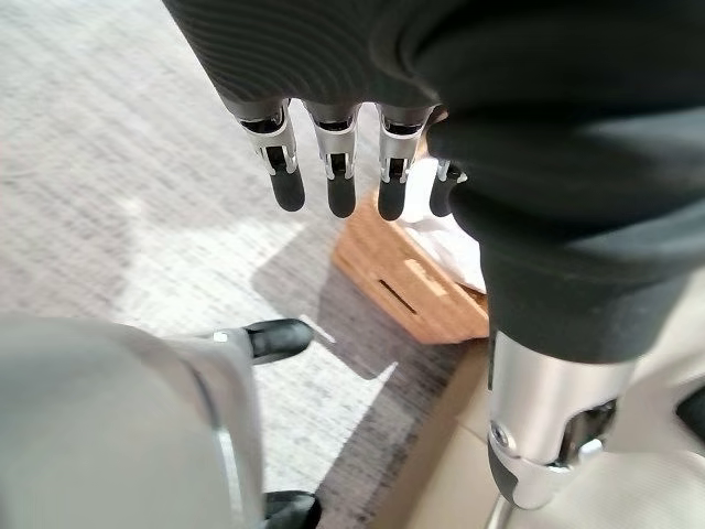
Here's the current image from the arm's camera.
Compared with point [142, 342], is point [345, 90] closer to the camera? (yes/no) yes
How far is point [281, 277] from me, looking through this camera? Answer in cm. roughly 61.4 cm
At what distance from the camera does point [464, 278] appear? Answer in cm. roughly 56.2 cm
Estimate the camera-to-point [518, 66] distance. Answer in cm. roughly 4.8 cm
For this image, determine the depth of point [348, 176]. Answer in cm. roughly 16.7 cm
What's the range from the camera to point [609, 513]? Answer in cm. roughly 33.9 cm
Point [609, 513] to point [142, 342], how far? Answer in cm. roughly 44.2 cm
